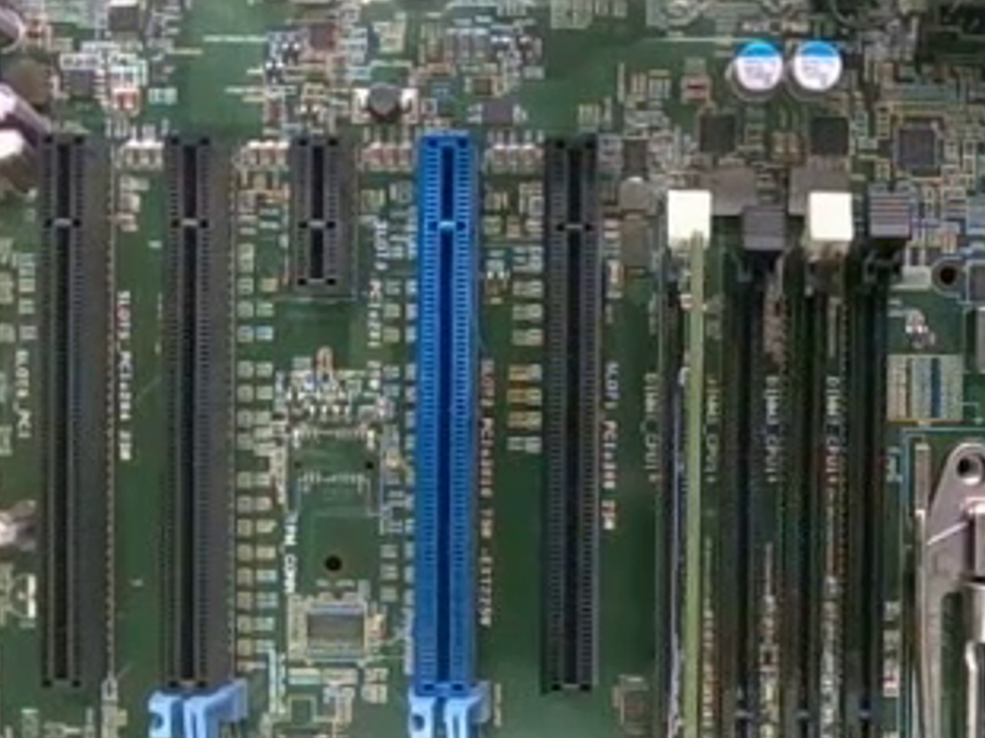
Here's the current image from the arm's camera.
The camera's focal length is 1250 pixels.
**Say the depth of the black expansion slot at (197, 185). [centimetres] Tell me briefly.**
Looks like 20.3 centimetres.

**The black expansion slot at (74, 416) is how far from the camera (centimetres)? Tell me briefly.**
Approximately 20.3 centimetres.

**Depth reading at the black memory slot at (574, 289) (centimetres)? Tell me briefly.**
Roughly 20.6 centimetres from the viewpoint.

